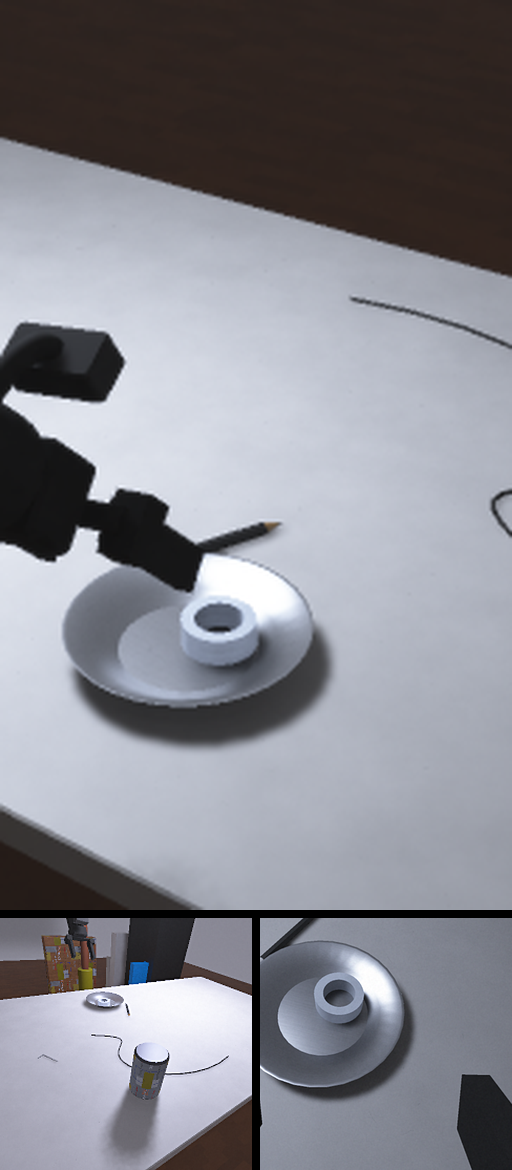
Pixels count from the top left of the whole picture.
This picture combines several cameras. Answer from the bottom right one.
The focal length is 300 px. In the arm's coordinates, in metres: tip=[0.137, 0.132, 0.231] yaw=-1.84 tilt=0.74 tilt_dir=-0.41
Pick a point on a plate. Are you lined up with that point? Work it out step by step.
Plate: pixel (296, 1023)
Where the gripper would land if lowered vertically: (348, 1138)
Offset right in the picture: about -0.060 m
Offset up in the picture: about 0.105 m
Picture right, in the arm's axes = (cos(yaw), sin(yaw)) = (cos(-1.84), sin(-1.84)) = (-0.266, -0.964)
Picture up, in the arm's axes = (-sin(yaw), cos(yaw)) = (0.964, -0.266)
Move = offset right * picture right + offset up * picture up = -0.060 * (-0.266, -0.964) + 0.105 * (0.964, -0.266) = (0.117, 0.030) m
Goal = tip + move = (0.137, 0.132) + (0.117, 0.030) = (0.254, 0.162) m
Length of the move = sqrt(0.117^2 + 0.030^2) = 0.121 m
Lined up (within 0.02 m)? 0.121 >= 0.02, so no
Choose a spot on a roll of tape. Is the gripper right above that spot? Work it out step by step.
Roll of tape: pixel (338, 984)
Where the gripper would land if lowered vertically: (348, 1138)
Offset right in the picture: about -0.022 m
Offset up in the picture: about 0.148 m
Picture right, in the arm's axes = (cos(yaw), sin(yaw)) = (cos(-1.84), sin(-1.84)) = (-0.266, -0.964)
Picture up, in the arm's axes = (-sin(yaw), cos(yaw)) = (0.964, -0.266)
Move = offset right * picture right + offset up * picture up = -0.022 * (-0.266, -0.964) + 0.148 * (0.964, -0.266) = (0.149, -0.018) m
Goal = tip + move = (0.137, 0.132) + (0.149, -0.018) = (0.286, 0.114) m
Length of the move = sqrt(0.149^2 + (-0.018)^2) = 0.150 m
Lined up (within 0.02 m)? 0.150 >= 0.02, so no
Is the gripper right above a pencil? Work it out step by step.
Pencil: pixel (290, 934)
Where the gripper would land if lowered vertically: (348, 1138)
Offset right in the picture: about -0.083 m
Offset up in the picture: about 0.214 m
Picture right, in the arm's axes = (cos(yaw), sin(yaw)) = (cos(-1.84), sin(-1.84)) = (-0.266, -0.964)
Picture up, in the arm's axes = (-sin(yaw), cos(yaw)) = (0.964, -0.266)
Move = offset right * picture right + offset up * picture up = -0.083 * (-0.266, -0.964) + 0.214 * (0.964, -0.266) = (0.228, 0.023) m
Goal = tip + move = (0.137, 0.132) + (0.228, 0.023) = (0.365, 0.155) m
Length of the move = sqrt(0.228^2 + 0.023^2) = 0.229 m
Lined up (within 0.02 m)? 0.229 >= 0.02, so no
